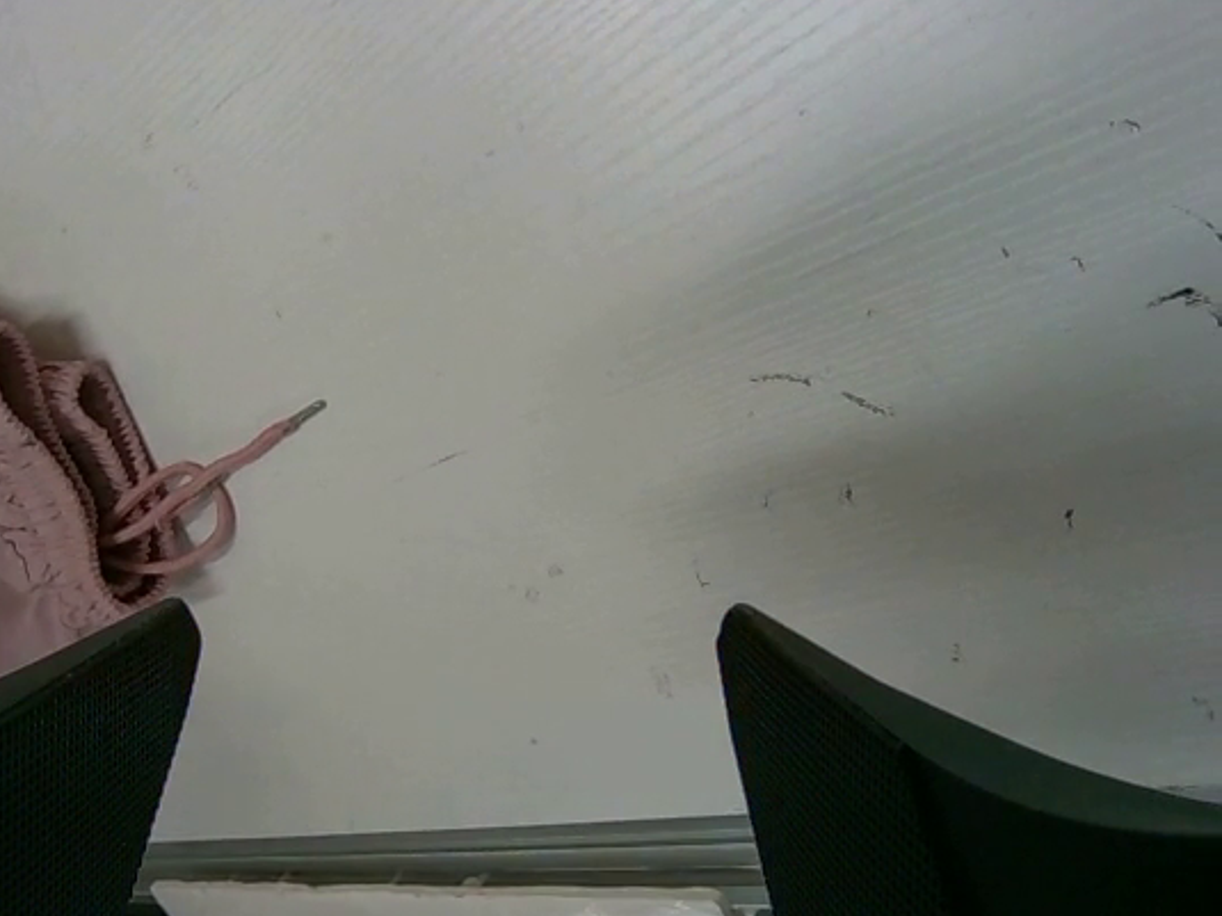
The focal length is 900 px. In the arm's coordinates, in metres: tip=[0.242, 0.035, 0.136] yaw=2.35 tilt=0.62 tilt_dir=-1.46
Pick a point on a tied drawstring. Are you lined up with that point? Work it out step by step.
Tied drawstring: pixel (174, 487)
Where the gripper would land if lowered straight down: (696, 376)
Offset right in the picture ≈ -0.214 m
Offset up in the picture ≈ -0.088 m
Picture right, in the arm's axes = (cos(yaw), sin(yaw)) = (cos(2.35), sin(2.35)) = (-0.703, 0.711)
Picture up, in the arm's axes = (-sin(yaw), cos(yaw)) = (-0.711, -0.703)
Move = offset right · picture right + offset up · picture up = -0.214 · (-0.703, 0.711) + (-0.088) · (-0.711, -0.703) = (0.213, -0.090) m
New position = tip + move = (0.242, 0.035) + (0.213, -0.090) = (0.455, -0.055) m
Length of the move = √(0.213² + (-0.090)²) = 0.231 m
Lined up (within 0.02 m)? 0.231 ≥ 0.02, so no
